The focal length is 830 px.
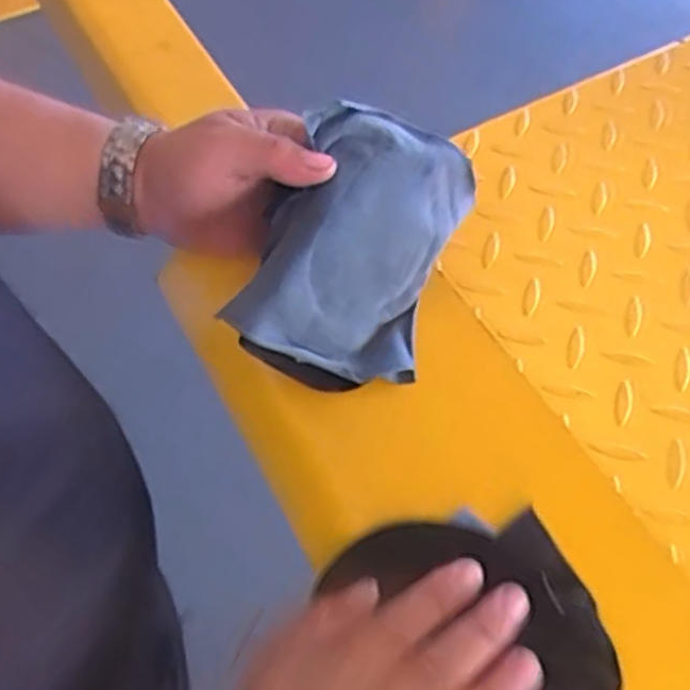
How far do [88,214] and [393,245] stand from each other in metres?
0.175

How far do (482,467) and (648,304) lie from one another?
0.497 ft

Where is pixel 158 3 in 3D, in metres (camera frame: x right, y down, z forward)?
(-0.163, -0.300, 0.727)

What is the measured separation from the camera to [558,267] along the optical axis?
505 mm

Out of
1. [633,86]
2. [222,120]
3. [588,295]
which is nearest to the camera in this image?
[222,120]

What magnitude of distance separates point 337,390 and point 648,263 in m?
0.213

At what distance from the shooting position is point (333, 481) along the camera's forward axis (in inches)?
17.70

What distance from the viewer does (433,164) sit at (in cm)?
43.2

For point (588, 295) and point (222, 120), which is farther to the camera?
point (588, 295)

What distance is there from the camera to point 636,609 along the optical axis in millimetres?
377

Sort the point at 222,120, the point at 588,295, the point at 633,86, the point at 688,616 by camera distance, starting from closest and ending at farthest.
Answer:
1. the point at 688,616
2. the point at 222,120
3. the point at 588,295
4. the point at 633,86

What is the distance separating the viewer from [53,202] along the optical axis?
45.6cm

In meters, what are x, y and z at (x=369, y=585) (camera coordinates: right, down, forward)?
(0.012, 0.114, 0.398)

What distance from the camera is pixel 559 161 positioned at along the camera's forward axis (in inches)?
21.75

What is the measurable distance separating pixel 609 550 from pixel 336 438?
0.494 ft

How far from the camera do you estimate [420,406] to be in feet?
1.462

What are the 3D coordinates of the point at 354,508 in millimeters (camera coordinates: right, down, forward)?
(5, 86, 442)

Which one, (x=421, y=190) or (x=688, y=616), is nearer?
(x=688, y=616)

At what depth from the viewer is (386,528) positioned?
1.358 feet

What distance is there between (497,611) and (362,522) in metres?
0.094

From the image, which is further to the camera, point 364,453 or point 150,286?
point 150,286

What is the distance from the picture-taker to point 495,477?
1.387ft

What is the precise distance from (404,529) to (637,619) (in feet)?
0.369
